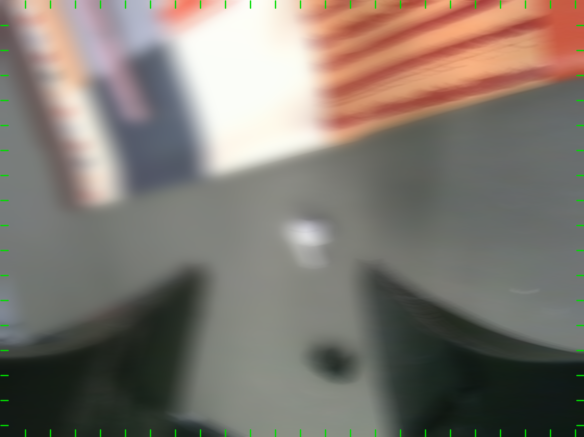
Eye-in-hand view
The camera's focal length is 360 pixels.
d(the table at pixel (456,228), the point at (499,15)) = 0.093 meters.
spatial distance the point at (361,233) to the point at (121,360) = 0.150 meters.
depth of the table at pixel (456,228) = 0.178 meters.
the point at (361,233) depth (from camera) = 0.203 meters.
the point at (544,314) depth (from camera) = 0.172 meters.
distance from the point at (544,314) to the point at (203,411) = 0.293 meters.
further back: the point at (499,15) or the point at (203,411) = The point at (203,411).
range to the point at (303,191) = 0.212 meters.
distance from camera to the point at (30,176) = 0.345 meters.
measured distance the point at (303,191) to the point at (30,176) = 0.294 meters.
